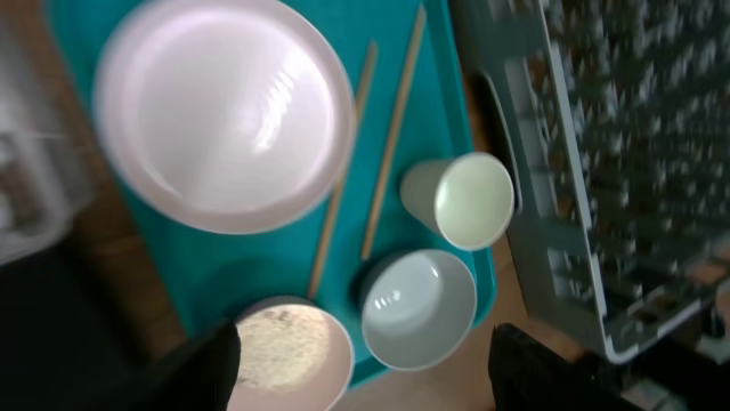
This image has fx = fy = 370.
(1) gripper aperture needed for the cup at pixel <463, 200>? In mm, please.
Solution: 92
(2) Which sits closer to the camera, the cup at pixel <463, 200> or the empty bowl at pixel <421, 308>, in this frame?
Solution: cup
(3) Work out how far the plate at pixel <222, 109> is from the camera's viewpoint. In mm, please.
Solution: 299
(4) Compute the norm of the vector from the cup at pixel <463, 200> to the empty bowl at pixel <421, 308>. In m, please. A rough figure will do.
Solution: 0.15
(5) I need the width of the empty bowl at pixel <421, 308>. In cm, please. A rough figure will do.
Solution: 12
